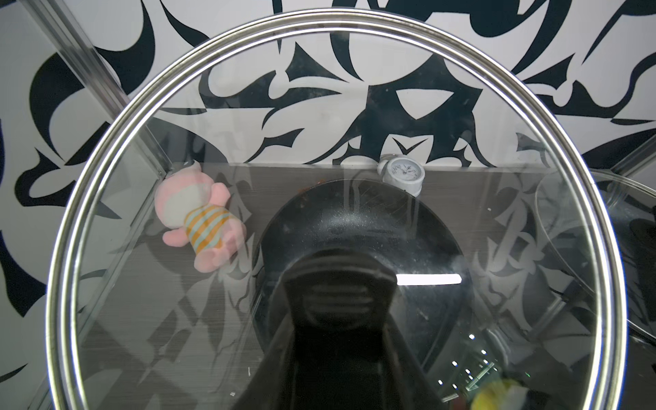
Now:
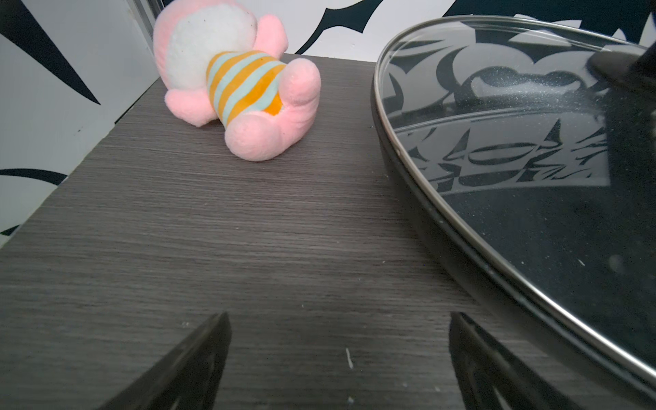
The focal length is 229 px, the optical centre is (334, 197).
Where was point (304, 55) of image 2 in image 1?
[251, 165]
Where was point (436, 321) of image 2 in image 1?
hidden
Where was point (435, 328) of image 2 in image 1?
hidden
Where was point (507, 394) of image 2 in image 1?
on the gripper
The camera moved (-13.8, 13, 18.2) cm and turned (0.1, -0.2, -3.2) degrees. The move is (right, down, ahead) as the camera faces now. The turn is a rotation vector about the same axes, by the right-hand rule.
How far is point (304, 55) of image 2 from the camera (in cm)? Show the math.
In image 1: (251, 165)
Lens distortion: small, but non-square pixels can throw off triangulation
Depth: about 38.3 cm
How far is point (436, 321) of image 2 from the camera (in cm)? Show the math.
In image 1: hidden, so can't triangulate
Depth: about 15.0 cm
